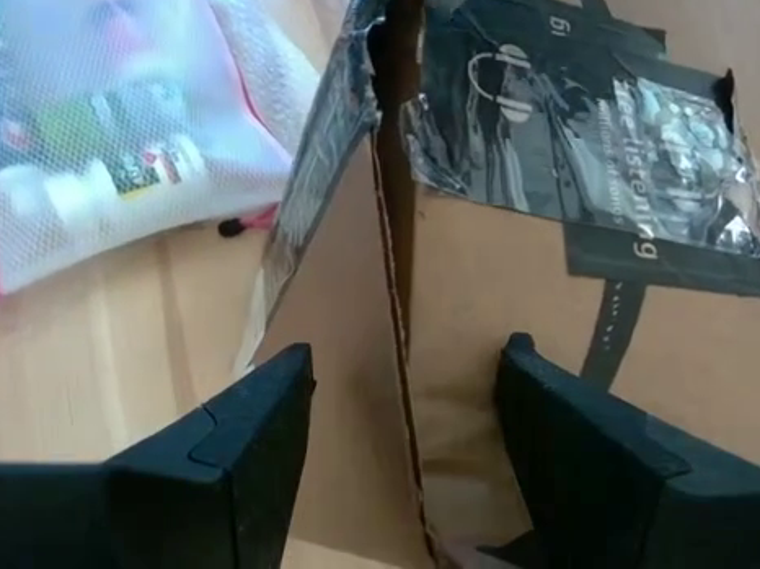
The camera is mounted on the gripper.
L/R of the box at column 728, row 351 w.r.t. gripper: Right.
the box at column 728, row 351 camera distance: 130 mm.
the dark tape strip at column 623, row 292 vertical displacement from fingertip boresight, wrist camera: Up: 10 mm.
